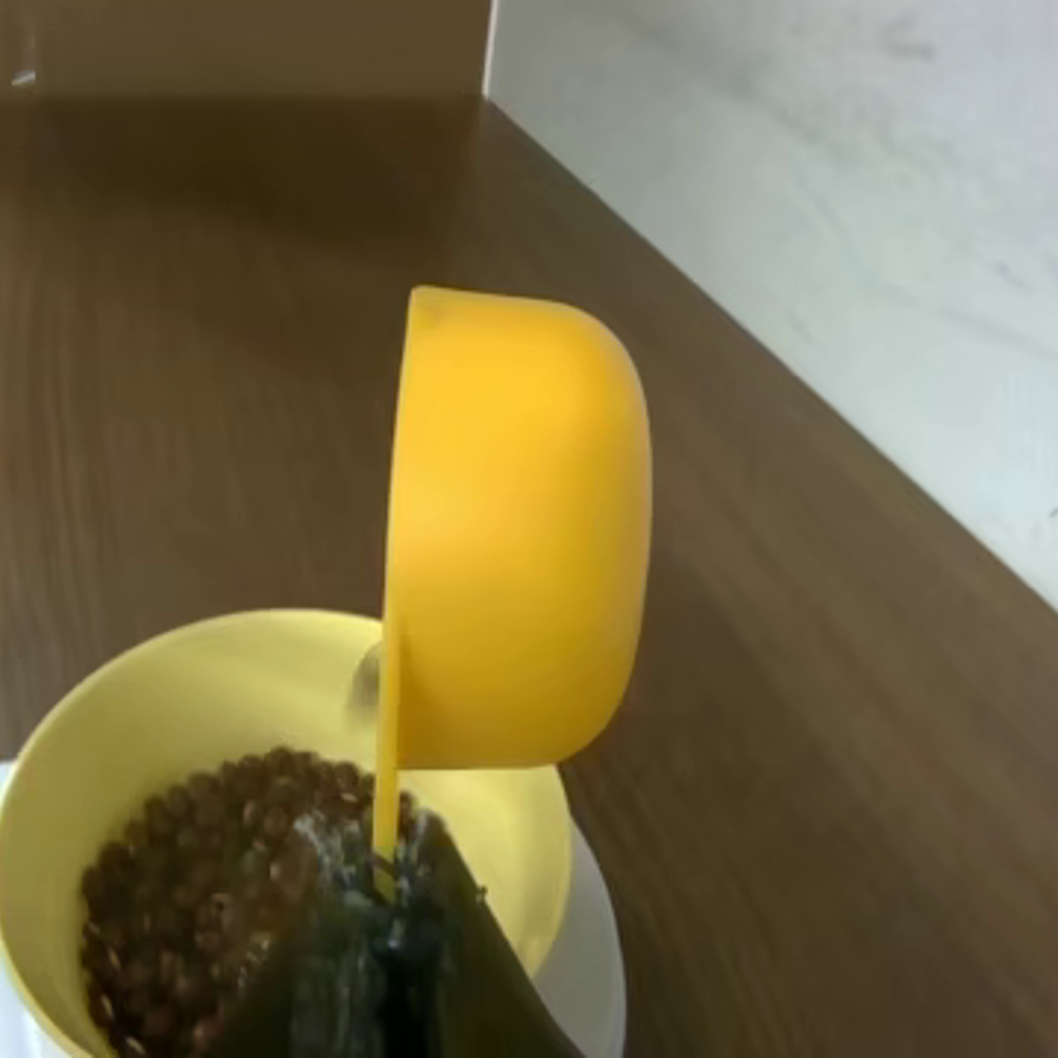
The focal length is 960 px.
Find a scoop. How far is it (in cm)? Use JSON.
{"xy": [518, 527], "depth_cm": 10.0}
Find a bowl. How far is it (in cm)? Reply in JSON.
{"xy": [224, 692], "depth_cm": 24.5}
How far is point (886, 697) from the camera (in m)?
0.356
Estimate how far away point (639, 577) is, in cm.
10.6
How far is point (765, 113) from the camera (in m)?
0.546
